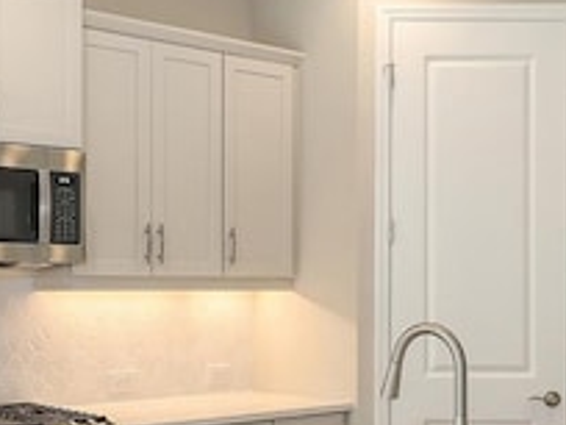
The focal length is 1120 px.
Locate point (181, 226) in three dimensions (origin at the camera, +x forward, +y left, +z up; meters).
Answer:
(4.22, 0.38, -0.06)

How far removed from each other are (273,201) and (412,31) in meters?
0.86

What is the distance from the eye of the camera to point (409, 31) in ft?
14.4

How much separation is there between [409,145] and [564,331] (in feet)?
3.08

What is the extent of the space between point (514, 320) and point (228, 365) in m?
1.23

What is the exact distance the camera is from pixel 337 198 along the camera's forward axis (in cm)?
443

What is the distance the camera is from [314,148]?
4.56 m

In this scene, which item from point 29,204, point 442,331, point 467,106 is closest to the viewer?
point 442,331

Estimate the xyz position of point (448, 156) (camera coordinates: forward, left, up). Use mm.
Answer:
(4347, -645, 214)

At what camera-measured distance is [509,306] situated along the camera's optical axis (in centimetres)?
429

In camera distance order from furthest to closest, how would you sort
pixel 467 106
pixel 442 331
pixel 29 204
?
pixel 467 106 → pixel 29 204 → pixel 442 331

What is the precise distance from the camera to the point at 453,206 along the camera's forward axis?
4.33 m

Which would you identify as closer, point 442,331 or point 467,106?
point 442,331

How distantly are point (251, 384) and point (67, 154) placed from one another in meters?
1.47

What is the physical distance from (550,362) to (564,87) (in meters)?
1.07

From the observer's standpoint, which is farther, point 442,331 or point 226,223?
point 226,223

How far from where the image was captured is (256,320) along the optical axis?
4.79 m

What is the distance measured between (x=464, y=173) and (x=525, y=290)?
511 mm

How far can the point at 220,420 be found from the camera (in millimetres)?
3906

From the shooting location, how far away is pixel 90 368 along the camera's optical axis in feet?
14.0

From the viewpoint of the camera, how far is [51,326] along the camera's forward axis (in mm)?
4172

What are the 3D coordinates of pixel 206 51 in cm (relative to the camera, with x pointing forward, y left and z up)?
(435, 29, 61)

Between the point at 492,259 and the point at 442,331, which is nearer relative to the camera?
the point at 442,331
